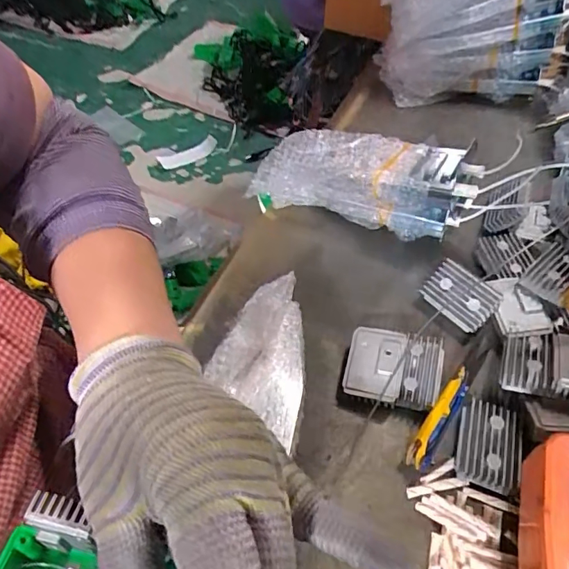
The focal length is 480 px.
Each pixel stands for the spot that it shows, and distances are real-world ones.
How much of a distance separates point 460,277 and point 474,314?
0.027 meters

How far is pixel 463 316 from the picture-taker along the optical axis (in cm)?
32.3

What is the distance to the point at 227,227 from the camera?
1.373 meters

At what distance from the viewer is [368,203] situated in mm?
360

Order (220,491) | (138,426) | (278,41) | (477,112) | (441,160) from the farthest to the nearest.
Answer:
(278,41) → (477,112) → (441,160) → (138,426) → (220,491)

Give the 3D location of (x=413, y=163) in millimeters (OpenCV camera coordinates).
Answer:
(96, -90, 356)

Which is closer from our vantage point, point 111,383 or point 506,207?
point 111,383

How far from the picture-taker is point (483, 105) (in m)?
0.504

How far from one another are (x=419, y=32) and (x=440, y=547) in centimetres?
46.1

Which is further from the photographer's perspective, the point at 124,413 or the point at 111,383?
the point at 111,383

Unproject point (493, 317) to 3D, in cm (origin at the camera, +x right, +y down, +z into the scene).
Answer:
(14.1, 2.2, 32.2)

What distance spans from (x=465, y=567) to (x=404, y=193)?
0.227 m

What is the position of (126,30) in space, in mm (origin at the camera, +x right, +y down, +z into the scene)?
(-603, -969, 1833)

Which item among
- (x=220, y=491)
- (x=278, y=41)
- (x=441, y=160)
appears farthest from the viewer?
(x=278, y=41)

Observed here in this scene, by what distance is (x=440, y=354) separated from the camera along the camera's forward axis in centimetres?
30.4

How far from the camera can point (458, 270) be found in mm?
324

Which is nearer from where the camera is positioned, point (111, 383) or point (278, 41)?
point (111, 383)

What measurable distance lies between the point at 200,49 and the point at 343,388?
1.738 meters

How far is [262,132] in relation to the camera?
5.240ft

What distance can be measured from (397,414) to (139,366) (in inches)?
6.32

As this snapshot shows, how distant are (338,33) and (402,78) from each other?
17.4 cm

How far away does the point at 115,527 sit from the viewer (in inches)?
6.88

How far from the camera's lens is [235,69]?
170.1 cm
